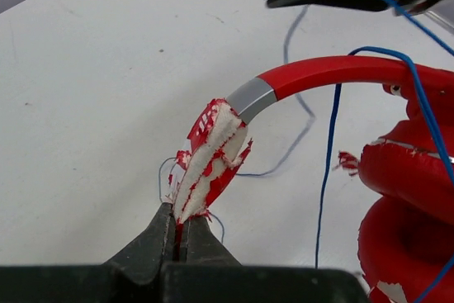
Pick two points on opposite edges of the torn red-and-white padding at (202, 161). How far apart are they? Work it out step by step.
Real size ≈ 2.1 cm
Endpoints: (182, 149), (230, 179)
Size in the image = √((230 - 182)² + (179 - 149)²) = 57 px
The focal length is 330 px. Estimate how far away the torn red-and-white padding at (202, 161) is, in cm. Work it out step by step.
Depth = focal length · real size / size in the image = 330 · 2.1 / 57 = 12.2 cm
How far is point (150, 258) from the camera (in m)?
0.09
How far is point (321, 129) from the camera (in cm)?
45.9
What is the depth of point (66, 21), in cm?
50.2
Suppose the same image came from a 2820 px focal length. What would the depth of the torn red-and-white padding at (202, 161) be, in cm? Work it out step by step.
Depth = focal length · real size / size in the image = 2820 · 2.1 / 57 = 103.9 cm
